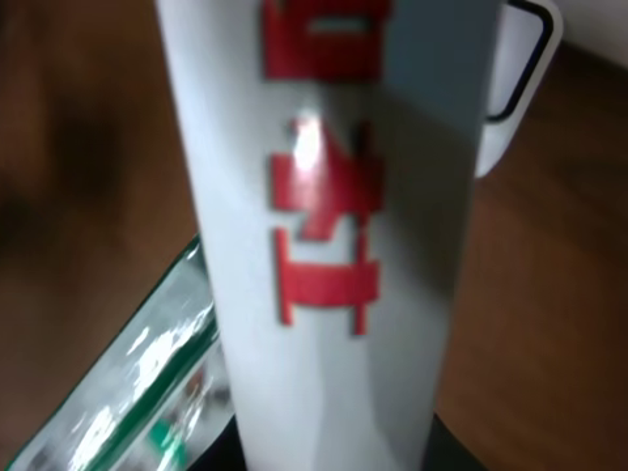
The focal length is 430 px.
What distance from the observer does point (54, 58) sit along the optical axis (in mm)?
423

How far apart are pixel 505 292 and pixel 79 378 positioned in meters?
0.373

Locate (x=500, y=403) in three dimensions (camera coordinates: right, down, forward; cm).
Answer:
(15.0, 13.5, 33.5)

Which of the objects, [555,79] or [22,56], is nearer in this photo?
[555,79]

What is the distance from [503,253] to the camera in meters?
0.349

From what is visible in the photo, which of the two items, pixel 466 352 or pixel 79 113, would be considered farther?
pixel 79 113

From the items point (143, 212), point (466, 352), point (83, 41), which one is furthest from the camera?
point (83, 41)

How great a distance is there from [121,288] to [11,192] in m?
0.148

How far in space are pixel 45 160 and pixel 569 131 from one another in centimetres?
47.8

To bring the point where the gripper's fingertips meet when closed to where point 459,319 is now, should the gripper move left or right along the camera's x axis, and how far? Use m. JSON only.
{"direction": "right", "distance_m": 0.118}

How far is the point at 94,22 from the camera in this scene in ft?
1.389

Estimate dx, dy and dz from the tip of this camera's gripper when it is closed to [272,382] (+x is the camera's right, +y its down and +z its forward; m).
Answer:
(-0.008, -0.014, -0.037)

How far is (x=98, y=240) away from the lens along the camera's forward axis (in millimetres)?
391

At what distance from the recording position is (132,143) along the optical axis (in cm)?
40.0

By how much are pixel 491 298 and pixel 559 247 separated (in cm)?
7.1

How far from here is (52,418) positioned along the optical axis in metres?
0.372

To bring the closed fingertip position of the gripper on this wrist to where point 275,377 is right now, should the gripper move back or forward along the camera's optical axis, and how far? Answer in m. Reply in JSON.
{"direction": "back", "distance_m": 0.038}

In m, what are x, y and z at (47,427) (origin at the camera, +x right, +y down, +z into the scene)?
(-0.228, 0.165, 0.368)

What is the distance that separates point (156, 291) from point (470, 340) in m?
0.269

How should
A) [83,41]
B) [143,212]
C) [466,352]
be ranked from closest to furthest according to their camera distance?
[466,352] < [143,212] < [83,41]

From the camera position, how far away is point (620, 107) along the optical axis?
0.352 meters

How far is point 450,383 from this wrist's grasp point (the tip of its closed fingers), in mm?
283

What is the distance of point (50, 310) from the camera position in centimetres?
38.7

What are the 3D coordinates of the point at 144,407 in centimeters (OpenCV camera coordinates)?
(-14.0, 14.3, 35.5)

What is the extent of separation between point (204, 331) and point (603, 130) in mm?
377

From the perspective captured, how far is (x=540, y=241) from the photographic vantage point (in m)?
0.346

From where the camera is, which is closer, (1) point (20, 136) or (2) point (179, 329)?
(2) point (179, 329)
